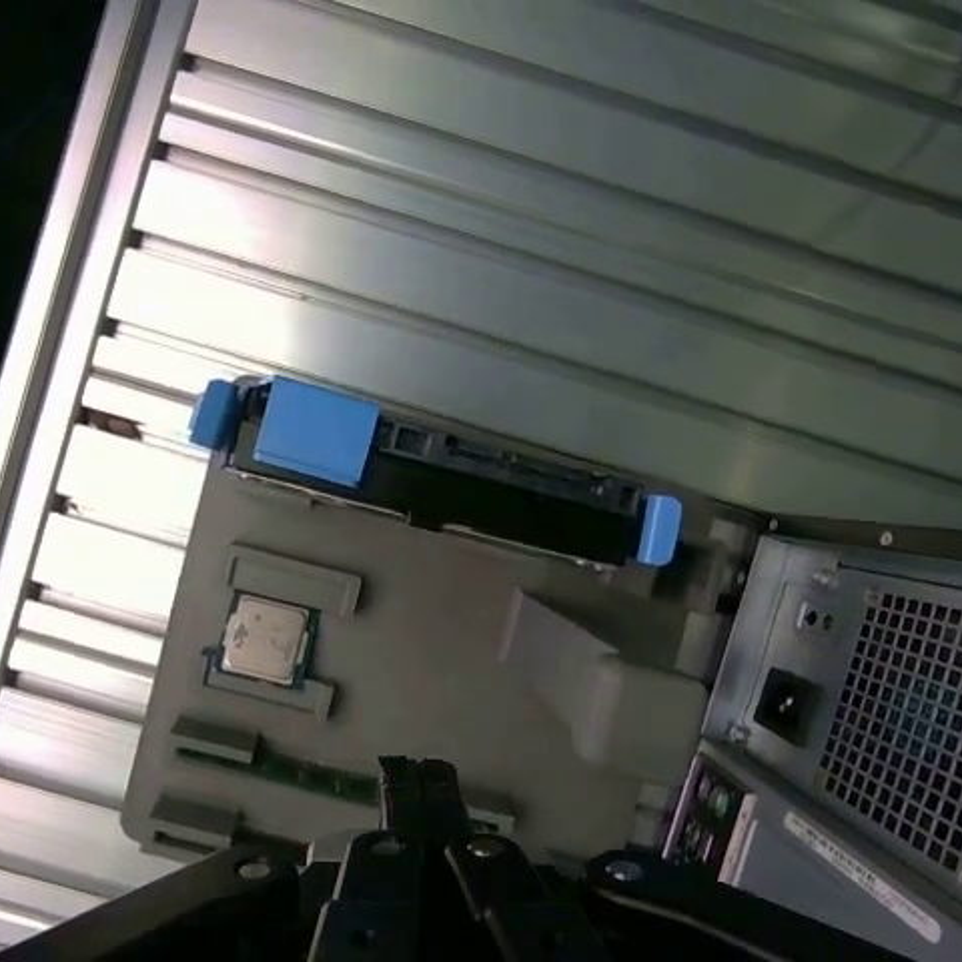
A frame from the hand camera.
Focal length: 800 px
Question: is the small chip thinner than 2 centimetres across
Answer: No.

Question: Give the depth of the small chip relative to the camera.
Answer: 33.2 centimetres.

